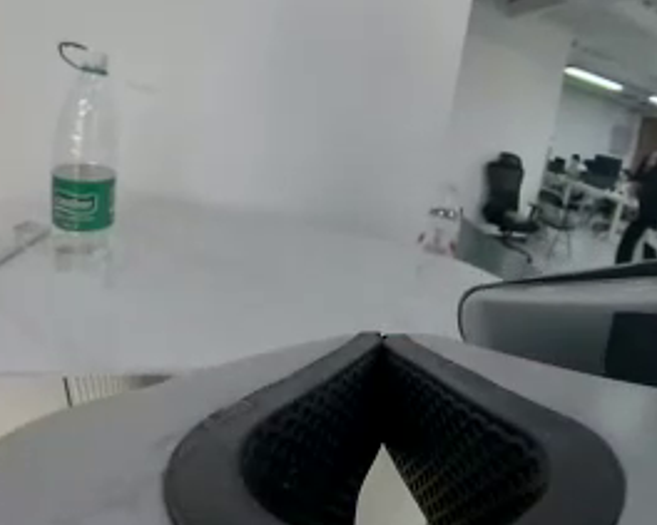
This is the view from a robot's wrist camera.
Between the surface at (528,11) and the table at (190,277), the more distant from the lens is the surface at (528,11).
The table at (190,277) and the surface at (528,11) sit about 3892 mm from each other.
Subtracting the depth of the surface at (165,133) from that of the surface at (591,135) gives 3642 mm.
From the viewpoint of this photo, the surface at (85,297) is 491 mm away.
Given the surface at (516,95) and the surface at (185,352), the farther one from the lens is the surface at (516,95).
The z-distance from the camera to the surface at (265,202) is 909 mm.
